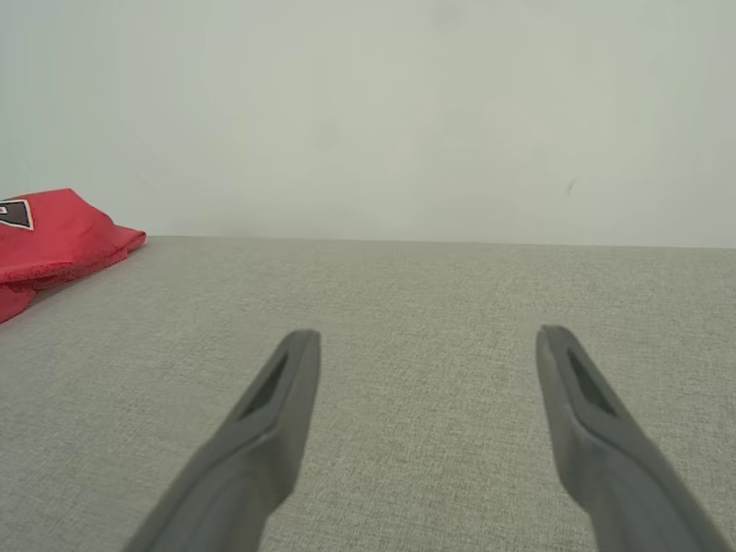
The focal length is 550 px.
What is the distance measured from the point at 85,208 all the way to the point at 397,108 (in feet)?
1.056

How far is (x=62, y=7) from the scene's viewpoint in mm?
757

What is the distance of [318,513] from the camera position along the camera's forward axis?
0.217m

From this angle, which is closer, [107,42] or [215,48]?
[215,48]

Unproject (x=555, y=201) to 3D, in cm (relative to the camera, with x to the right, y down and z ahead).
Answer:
(20.2, -8.1, 56.7)

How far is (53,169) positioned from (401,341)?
30.79 inches

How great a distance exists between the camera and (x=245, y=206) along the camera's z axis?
2.480ft

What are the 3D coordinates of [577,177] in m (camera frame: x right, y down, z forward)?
(0.218, -0.103, 0.546)

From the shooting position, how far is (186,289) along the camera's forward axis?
0.440 meters

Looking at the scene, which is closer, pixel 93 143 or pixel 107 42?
pixel 107 42

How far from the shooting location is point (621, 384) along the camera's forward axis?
0.241 m

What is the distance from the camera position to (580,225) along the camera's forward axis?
1.846ft

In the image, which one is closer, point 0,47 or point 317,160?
point 317,160

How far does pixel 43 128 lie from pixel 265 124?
0.385 m

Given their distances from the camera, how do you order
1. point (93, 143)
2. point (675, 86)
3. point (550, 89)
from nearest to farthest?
1. point (675, 86)
2. point (550, 89)
3. point (93, 143)

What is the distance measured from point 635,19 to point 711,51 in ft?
0.237

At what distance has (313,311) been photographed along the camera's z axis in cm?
36.4

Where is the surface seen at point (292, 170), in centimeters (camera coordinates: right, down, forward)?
(-8.8, -12.8, 70.0)

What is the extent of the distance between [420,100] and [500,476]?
18.42 inches

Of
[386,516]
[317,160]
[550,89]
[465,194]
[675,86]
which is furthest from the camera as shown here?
[317,160]

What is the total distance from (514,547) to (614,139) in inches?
17.72

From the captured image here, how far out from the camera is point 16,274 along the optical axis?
0.459 metres

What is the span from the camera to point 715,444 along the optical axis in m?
0.197
